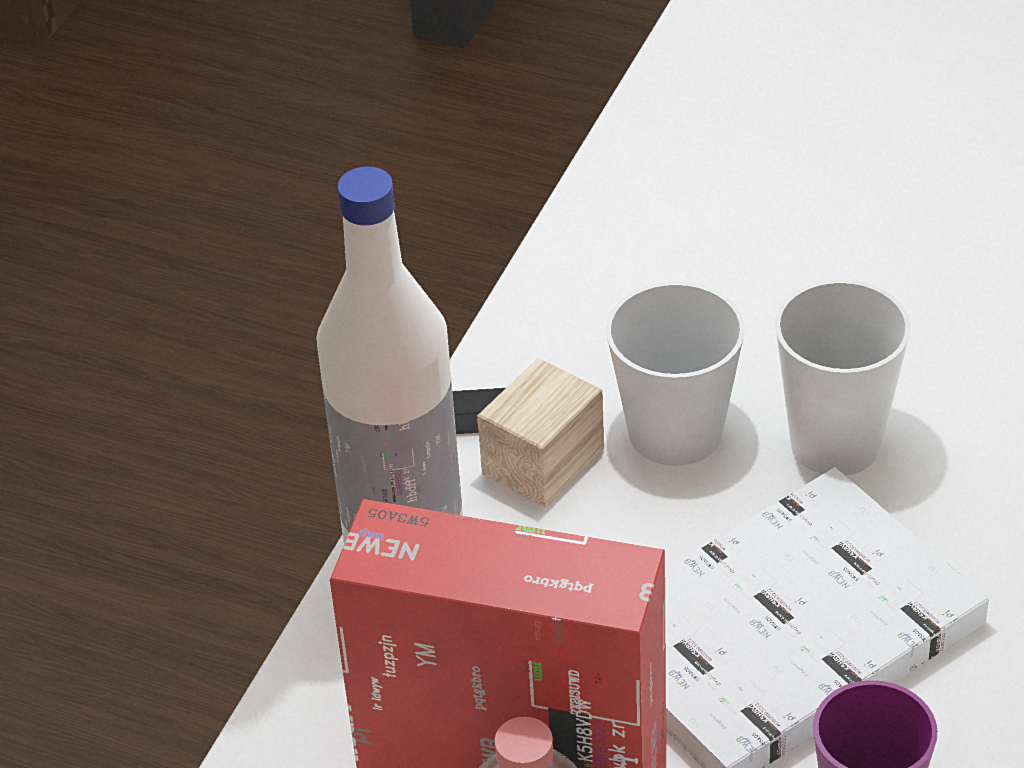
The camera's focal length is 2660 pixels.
> quick check: pixel (327,523) or the cup at (675,345) closer to cam?
Options: the cup at (675,345) | pixel (327,523)
the cup at (675,345)
> Which one is less deep in the scene, pixel (566,677) or pixel (521,153)?
Options: pixel (566,677) | pixel (521,153)
pixel (566,677)
> Give the 3D distance separating the cup at (675,345) and the bottle at (385,368).
Options: 0.13 metres | 0.06 metres | 0.60 metres | 0.28 metres
0.28 metres
> Which is farther from the spot the photo was taken from, the bottle at (385,368) or pixel (174,287)?
Options: the bottle at (385,368) | pixel (174,287)
pixel (174,287)
